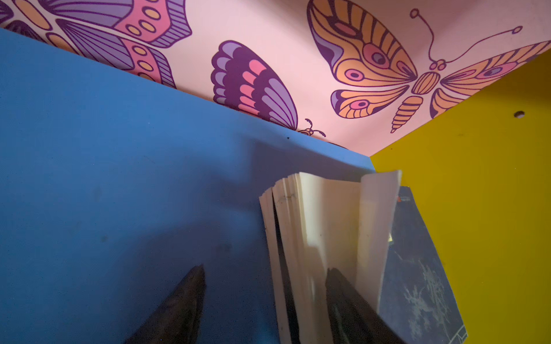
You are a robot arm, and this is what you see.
Range to the navy book seen at (419, 283) in cm? Relative to the camera, the navy book seen at (419, 283) sits at a depth of 16.9 centimeters.
How far would I have to move to get from pixel (117, 53) to the navy book seen at (419, 283) in a straight line in cm? Going straight from pixel (117, 53) to the navy book seen at (419, 283) covers 35.9 centimeters.
Distance of the yellow side panel seen at (494, 209) from the lens in cm? The estimated depth of the yellow side panel seen at (494, 209) from the camera is 18.9 centimeters.
Please tell me the depth of pixel (268, 84) as seen from the camera. Report lengths in cm. Pixel (268, 84) is at a depth of 25.9 centimeters.
Let me check the distance from the yellow side panel seen at (494, 209) to the blue board seen at (102, 178). Report lengths in cm. The direct distance between the yellow side panel seen at (494, 209) and the blue board seen at (102, 178) works out to 30.1 centimeters.
